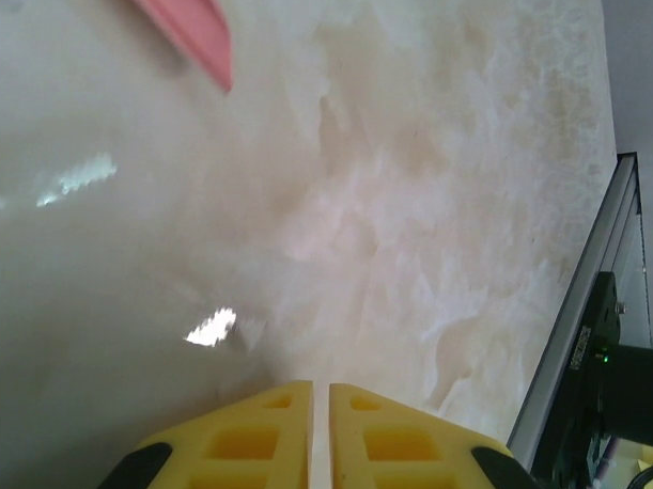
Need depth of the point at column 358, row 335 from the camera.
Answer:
11.8 cm.
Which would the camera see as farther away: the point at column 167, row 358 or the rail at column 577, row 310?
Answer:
The rail at column 577, row 310.
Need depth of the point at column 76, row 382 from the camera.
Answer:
6.6 cm.
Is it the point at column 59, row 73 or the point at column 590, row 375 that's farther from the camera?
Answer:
The point at column 590, row 375.
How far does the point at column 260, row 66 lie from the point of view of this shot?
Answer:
9.3 cm.
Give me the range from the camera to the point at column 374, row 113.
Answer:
12.4 cm.
